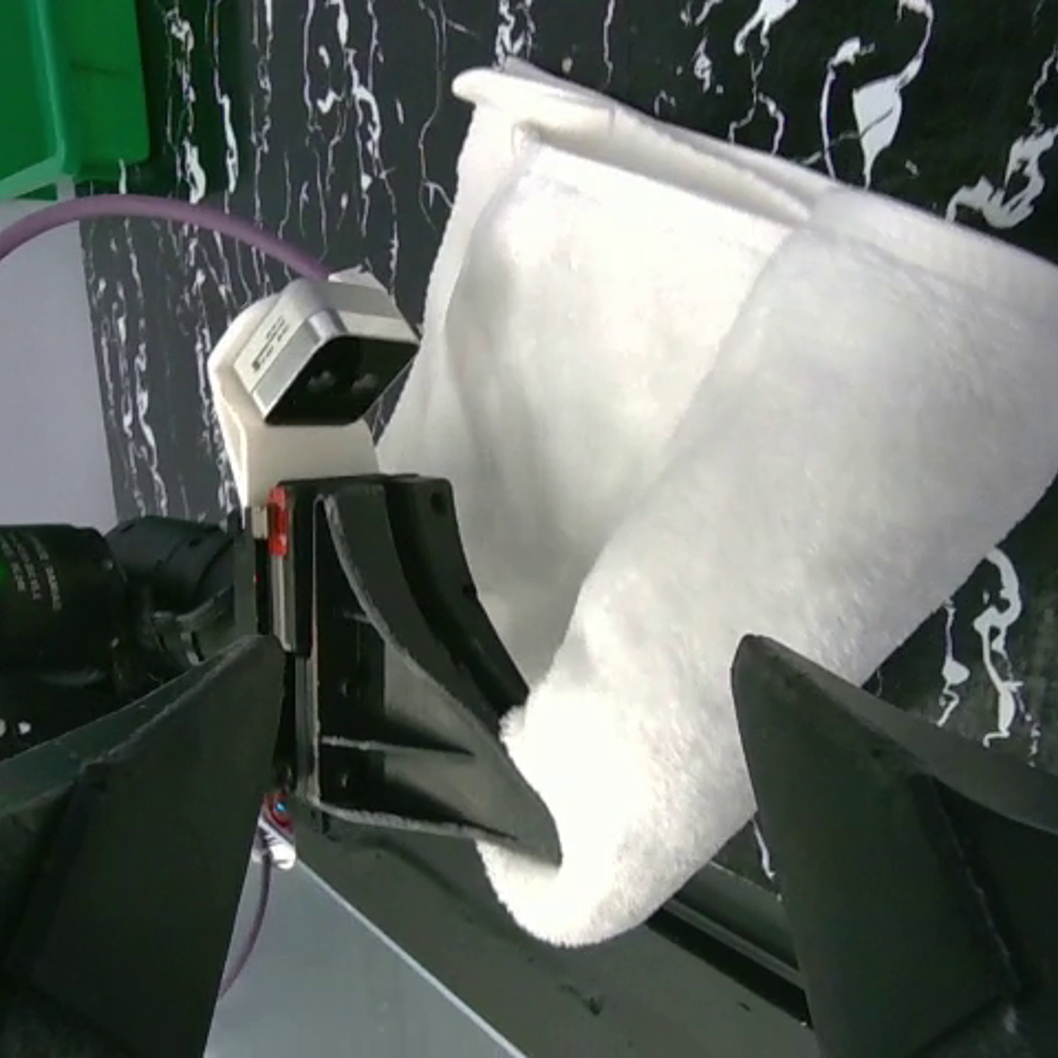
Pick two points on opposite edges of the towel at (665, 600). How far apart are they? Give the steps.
True size ≈ 22.9 cm
Endpoints: (540, 938), (822, 177)
Apparent size = √((822 - 540)² + (938 - 177)²) = 812 px
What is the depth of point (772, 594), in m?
0.199
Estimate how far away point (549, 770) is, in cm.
22.7
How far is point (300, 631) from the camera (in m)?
0.254
